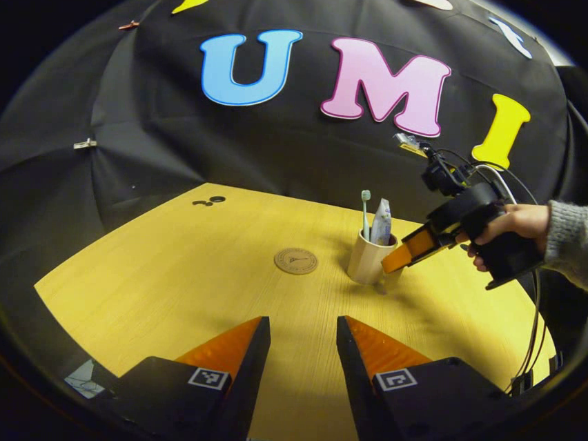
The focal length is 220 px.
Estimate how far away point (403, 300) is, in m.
0.371
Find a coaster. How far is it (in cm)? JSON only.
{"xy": [296, 261], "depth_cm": 45.0}
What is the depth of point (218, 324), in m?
0.277
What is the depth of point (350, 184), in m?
0.685
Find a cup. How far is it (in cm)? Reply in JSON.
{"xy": [370, 258], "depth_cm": 37.4}
